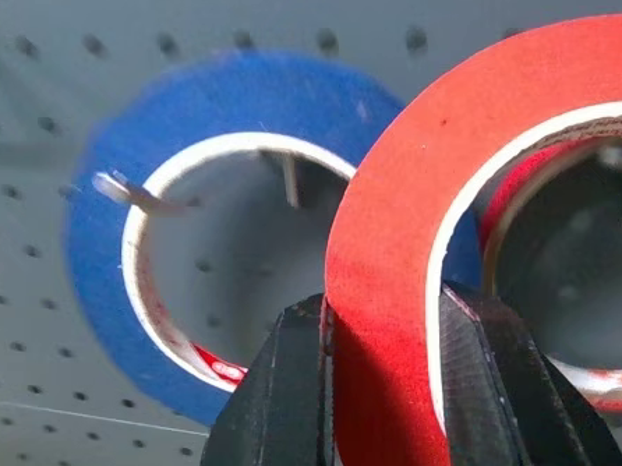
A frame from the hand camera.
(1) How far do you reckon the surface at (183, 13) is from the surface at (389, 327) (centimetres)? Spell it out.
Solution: twelve centimetres
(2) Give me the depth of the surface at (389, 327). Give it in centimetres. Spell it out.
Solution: nine centimetres
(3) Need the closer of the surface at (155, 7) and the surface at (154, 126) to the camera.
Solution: the surface at (154, 126)
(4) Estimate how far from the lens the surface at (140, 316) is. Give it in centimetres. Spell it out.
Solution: fifteen centimetres
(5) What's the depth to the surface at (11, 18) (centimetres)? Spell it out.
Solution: eighteen centimetres
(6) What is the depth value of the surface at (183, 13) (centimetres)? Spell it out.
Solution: seventeen centimetres
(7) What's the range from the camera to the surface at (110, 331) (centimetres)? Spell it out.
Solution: sixteen centimetres
